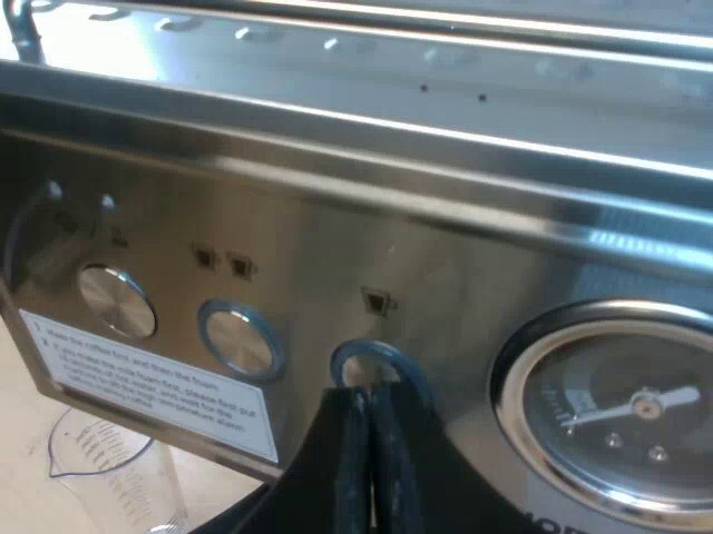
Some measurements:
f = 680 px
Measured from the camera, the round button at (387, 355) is 11.8 centimetres away.
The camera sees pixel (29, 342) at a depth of 17.2 centimetres.
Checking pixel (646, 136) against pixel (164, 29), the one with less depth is pixel (646, 136).
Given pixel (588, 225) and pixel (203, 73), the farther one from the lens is pixel (203, 73).
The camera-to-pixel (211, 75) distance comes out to 11.1 centimetres.
